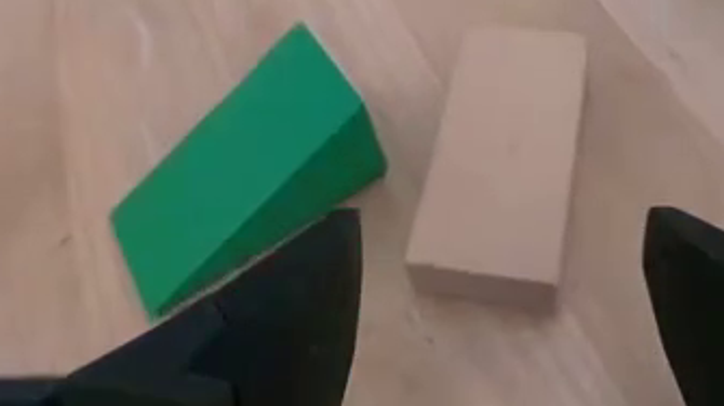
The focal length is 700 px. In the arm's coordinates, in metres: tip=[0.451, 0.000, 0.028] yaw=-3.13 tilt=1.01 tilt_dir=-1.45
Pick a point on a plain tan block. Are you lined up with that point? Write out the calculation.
Plain tan block: pixel (485, 251)
Spot straight below the gripper: (512, 287)
Offset right in the image ~ -0.005 m
Offset up in the image ~ 0.006 m
Image right, in the arm's axes = (cos(yaw), sin(yaw)) = (cos(-3.13), sin(-3.13)) = (-1.000, -0.012)
Image up, in the arm's axes = (-sin(yaw), cos(yaw)) = (0.012, -1.000)
Move = offset right * image right + offset up * image up = -0.005 * (-1.000, -0.012) + 0.006 * (0.012, -1.000) = (0.005, -0.006) m
Target = tip + move = (0.451, 0.000) + (0.005, -0.006) = (0.456, -0.006) m
Distance to move = sqrt(0.005**2 + (-0.006)**2) = 0.008 m
Lined up (within 0.02 m)? 0.008 < 0.02, so yes
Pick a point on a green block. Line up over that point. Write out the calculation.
Green block: pixel (279, 154)
Spot straight below the gripper: (512, 287)
Offset right in the image ~ -0.046 m
Offset up in the image ~ 0.029 m
Image right, in the arm's axes = (cos(yaw), sin(yaw)) = (cos(-3.13), sin(-3.13)) = (-1.000, -0.012)
Image up, in the arm's axes = (-sin(yaw), cos(yaw)) = (0.012, -1.000)
Move = offset right * image right + offset up * image up = -0.046 * (-1.000, -0.012) + 0.029 * (0.012, -1.000) = (0.046, -0.028) m
Target = tip + move = (0.451, 0.000) + (0.046, -0.028) = (0.497, -0.028) m
Distance to move = sqrt(0.046**2 + (-0.028)**2) = 0.054 m
Already lined up (within 0.02 m)? 0.054 >= 0.02, so no
